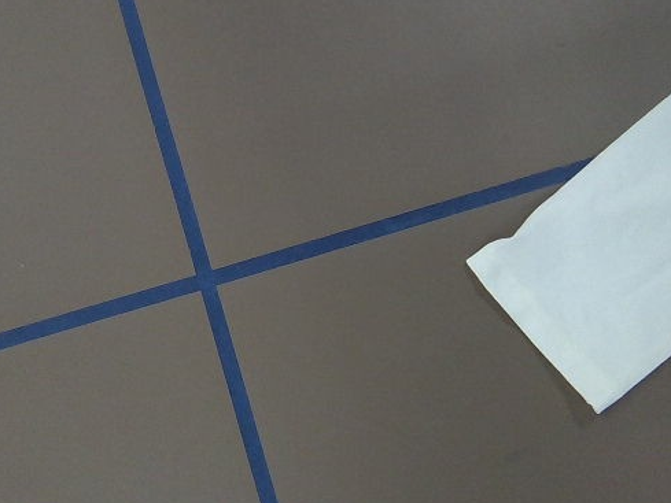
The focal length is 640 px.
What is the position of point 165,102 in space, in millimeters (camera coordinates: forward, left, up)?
(399, 107, 94)

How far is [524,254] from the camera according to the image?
15.55 inches

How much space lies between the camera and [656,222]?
40.4cm

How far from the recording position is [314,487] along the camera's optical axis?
379 millimetres

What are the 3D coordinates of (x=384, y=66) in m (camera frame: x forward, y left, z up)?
(0.409, -0.031, 0.117)

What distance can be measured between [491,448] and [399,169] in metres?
0.179

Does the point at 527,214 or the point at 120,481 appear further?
the point at 527,214

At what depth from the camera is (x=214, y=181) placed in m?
0.395

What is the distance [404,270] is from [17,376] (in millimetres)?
244

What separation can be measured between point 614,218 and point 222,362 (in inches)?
10.05

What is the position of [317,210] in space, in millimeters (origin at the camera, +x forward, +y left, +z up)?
(397, 11, 26)

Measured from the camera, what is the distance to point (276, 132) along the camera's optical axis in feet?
1.315

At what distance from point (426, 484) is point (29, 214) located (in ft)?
0.961

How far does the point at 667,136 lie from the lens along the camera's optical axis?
41.1cm

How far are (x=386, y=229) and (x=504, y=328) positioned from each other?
0.094 meters

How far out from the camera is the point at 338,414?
38.4 centimetres

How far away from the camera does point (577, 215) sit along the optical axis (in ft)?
1.314

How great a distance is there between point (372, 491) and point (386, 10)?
0.983 feet

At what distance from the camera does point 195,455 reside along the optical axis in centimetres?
37.7
